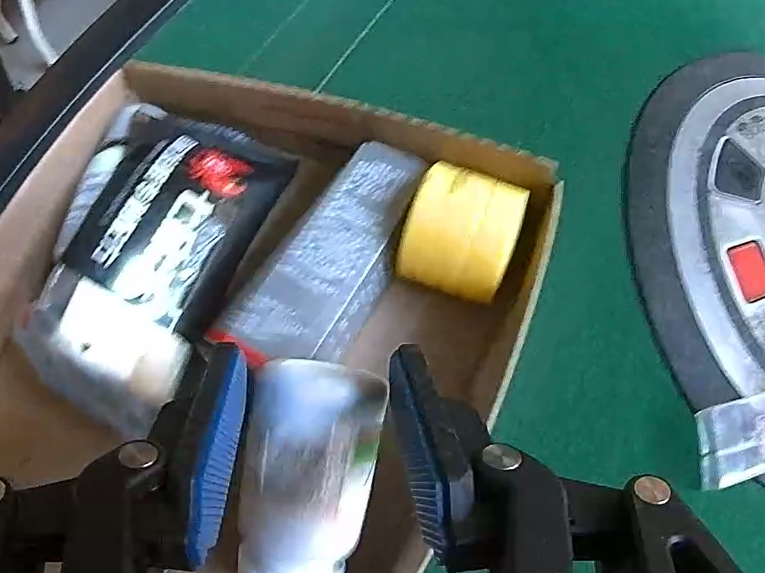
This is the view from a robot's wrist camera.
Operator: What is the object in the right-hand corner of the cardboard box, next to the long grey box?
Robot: A yellow roll of tape
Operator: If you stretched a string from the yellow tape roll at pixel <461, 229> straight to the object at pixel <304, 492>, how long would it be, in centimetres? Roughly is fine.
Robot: 9
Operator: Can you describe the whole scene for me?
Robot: A cardboard box sits on a green surface and holds a black packet, a long grey box, a yellow roll and a blurry, shiny container. Two black gripper fingers with blue pads reach in from the bottom, on either side of the container. To the right is a dark, rounded printed shape with grey and red parts.
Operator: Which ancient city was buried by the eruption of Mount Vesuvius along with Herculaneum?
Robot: Pompeii
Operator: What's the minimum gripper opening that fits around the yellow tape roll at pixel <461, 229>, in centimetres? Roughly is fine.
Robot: 3
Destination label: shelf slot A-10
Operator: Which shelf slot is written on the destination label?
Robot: A-10
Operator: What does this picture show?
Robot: A gripper is reaching into an open cardboard box of assorted items on a green surface.
